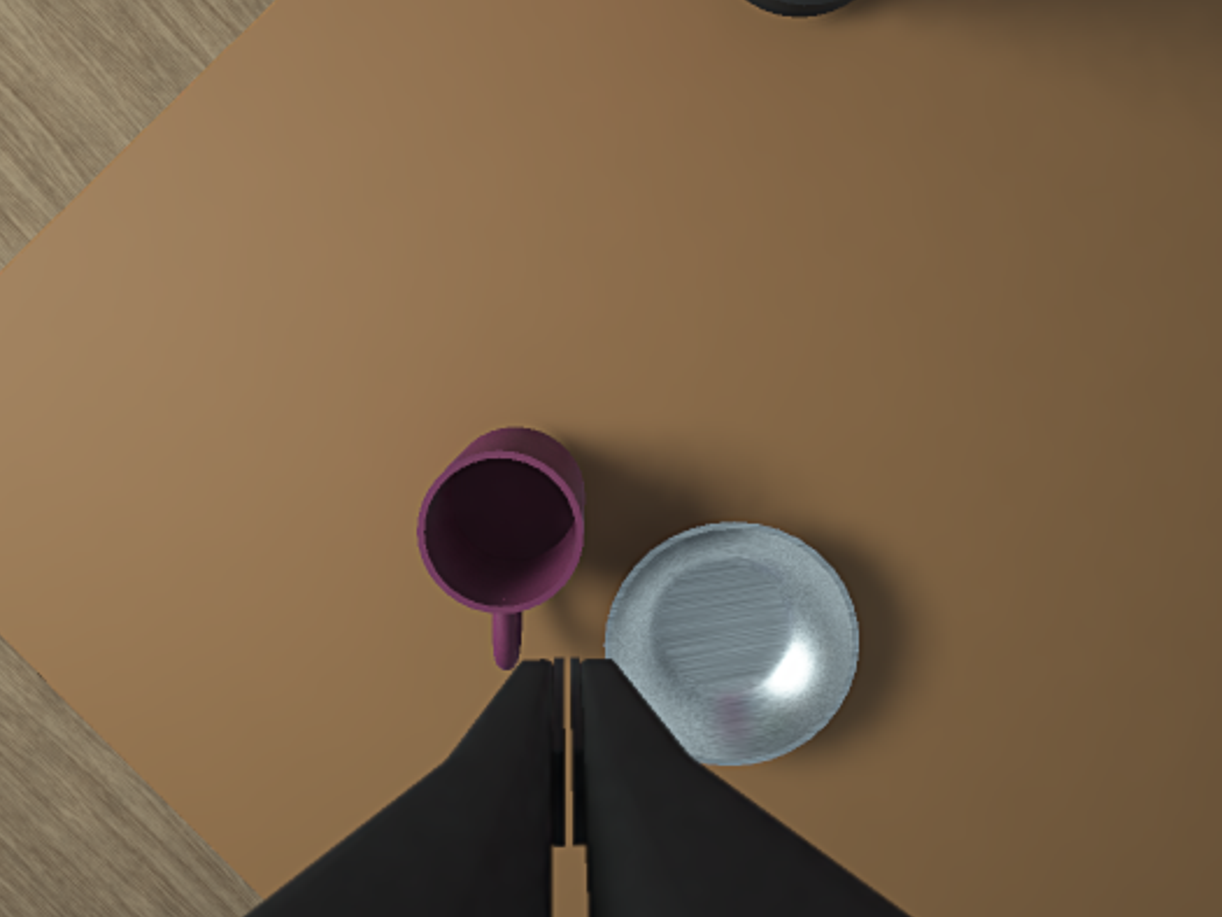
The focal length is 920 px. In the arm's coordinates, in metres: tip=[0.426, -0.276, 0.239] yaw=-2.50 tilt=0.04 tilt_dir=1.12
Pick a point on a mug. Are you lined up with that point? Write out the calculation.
Mug: pixel (503, 529)
Where the gripper would land: (584, 442)
Gap right in the picture ~ -0.040 m
Gap up in the picture ~ -0.044 m
Picture right, in the arm's axes = (cos(yaw), sin(yaw)) = (cos(-2.50), sin(-2.50)) = (-0.801, -0.598)
Picture up, in the arm's axes = (-sin(yaw), cos(yaw)) = (0.598, -0.801)
Move = gap right * picture right + gap up * picture up = -0.040 * (-0.801, -0.598) + (-0.044) * (0.598, -0.801) = (0.006, 0.059) m
Goal = tip + move = (0.426, -0.276) + (0.006, 0.059) = (0.432, -0.217) m
Distance to move = sqrt(0.006**2 + 0.059**2) = 0.059 m
Lined up (within 0.02 m)? 0.059 >= 0.02, so no
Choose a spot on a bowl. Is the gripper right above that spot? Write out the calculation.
Bowl: pixel (736, 641)
Where the gripper would land: (584, 442)
Gap right in the picture ~ 0.076 m
Gap up in the picture ~ -0.102 m
Picture right, in the arm's axes = (cos(yaw), sin(yaw)) = (cos(-2.50), sin(-2.50)) = (-0.801, -0.598)
Picture up, in the arm's axes = (-sin(yaw), cos(yaw)) = (0.598, -0.801)
Move = gap right * picture right + gap up * picture up = 0.076 * (-0.801, -0.598) + (-0.102) * (0.598, -0.801) = (-0.122, 0.036) m
Goal = tip + move = (0.426, -0.276) + (-0.122, 0.036) = (0.304, -0.240) m
Distance to move = sqrt((-0.122)**2 + 0.036**2) = 0.127 m
Lined up (within 0.02 m)? 0.127 >= 0.02, so no
